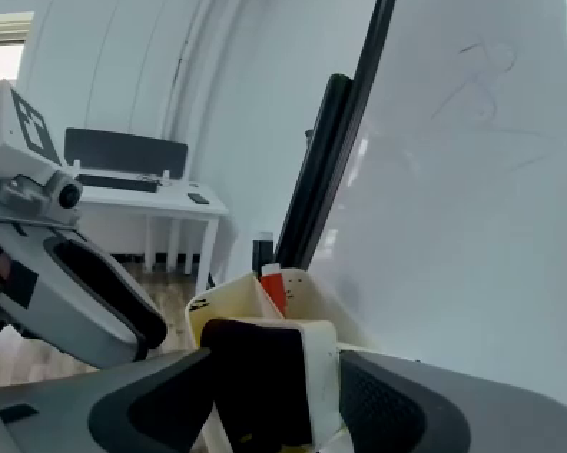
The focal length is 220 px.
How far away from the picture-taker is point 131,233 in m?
1.432

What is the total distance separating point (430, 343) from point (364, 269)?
0.062 meters

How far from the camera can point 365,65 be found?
14.3cm

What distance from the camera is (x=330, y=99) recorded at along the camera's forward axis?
16.3 centimetres

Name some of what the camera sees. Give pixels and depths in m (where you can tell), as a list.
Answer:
- eraser (259, 396)
- red marker (274, 290): 0.147 m
- whiteboard box (216, 302): 0.146 m

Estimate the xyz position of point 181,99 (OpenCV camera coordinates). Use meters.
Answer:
(-0.679, -0.871, 1.271)

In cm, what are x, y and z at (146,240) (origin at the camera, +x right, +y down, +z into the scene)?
(-104.9, 9.6, 148.3)

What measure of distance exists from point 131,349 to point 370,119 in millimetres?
203

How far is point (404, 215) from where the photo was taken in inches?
4.69

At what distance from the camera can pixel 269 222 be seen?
37.29 inches

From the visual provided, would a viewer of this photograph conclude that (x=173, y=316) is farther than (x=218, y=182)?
No

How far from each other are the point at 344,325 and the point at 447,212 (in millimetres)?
101

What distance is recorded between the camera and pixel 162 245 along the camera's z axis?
1.558 m

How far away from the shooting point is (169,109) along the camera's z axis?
123.9cm

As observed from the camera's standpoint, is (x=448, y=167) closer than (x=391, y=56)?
Yes

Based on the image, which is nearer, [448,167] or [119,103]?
[448,167]

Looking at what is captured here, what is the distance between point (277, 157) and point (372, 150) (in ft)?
2.718

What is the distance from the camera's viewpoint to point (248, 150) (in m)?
1.168
